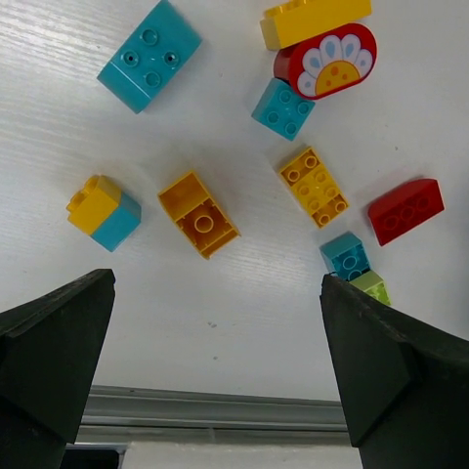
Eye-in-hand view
Q: Along the horizontal axis, is the end effector right of the cyan brick @ (164, 41)? Yes or no?
A: Yes.
Q: Compared to the cyan brick @ (164, 41), is the yellow brick @ (95, 202) down or up on screen?
A: down
Q: Toward which side edge of the image should the yellow brick @ (95, 202) be moved to line up with the gripper?
A: right
Q: moving the gripper 0.2 meters forward: do the fingertips end up short of the yellow brick @ (95, 202)? Yes or no?
A: No.
